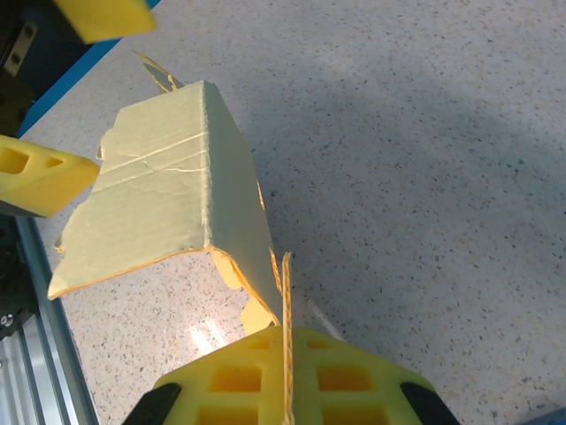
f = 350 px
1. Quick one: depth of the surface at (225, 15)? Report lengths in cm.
Its depth is about 51 centimeters.
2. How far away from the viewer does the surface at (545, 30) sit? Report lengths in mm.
That's 315 millimeters.
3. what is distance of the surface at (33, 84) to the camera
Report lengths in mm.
Around 632 millimeters.
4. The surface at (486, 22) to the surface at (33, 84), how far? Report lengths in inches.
About 29 inches.
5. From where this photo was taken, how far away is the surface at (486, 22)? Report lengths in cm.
34 centimeters, roughly.
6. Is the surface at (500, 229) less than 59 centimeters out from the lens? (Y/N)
Y
